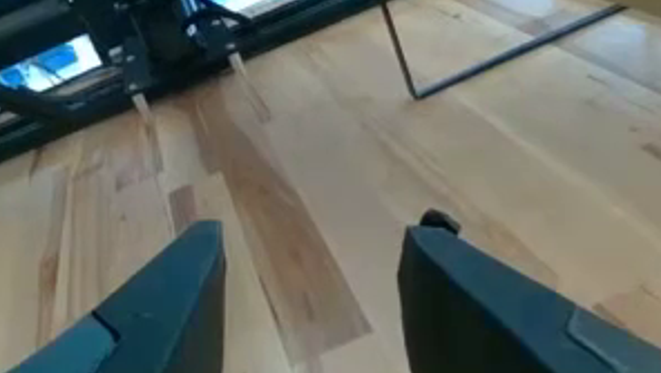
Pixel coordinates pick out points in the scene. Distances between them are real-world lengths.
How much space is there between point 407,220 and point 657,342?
5.94 inches

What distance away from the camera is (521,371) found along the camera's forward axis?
73 millimetres

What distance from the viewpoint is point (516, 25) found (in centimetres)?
60.1

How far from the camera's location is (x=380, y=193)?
456mm

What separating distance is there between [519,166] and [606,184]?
52mm

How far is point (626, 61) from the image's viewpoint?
500mm

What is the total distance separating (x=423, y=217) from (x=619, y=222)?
101mm

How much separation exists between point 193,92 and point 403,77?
0.226 m

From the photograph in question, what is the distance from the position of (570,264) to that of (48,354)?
0.324 metres

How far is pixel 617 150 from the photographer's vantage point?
1.389 ft

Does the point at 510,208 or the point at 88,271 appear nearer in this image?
the point at 510,208

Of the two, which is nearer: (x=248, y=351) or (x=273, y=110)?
(x=248, y=351)

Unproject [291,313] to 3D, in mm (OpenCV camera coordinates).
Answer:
(-22, 66, 387)

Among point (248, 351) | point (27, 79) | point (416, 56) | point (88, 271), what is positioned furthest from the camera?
point (27, 79)

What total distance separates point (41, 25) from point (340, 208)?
74.9 centimetres

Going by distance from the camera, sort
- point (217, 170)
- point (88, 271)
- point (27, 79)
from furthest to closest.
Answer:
point (27, 79), point (217, 170), point (88, 271)

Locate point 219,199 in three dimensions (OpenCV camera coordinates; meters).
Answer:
(-0.079, 0.009, 0.510)

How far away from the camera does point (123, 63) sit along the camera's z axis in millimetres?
755

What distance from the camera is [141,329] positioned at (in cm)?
7.0

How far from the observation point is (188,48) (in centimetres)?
73.1

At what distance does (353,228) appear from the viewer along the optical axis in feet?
1.424

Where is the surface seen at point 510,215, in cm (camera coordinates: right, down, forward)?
(9.4, 1.4, 40.3)

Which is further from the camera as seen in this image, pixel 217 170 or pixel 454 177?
pixel 217 170
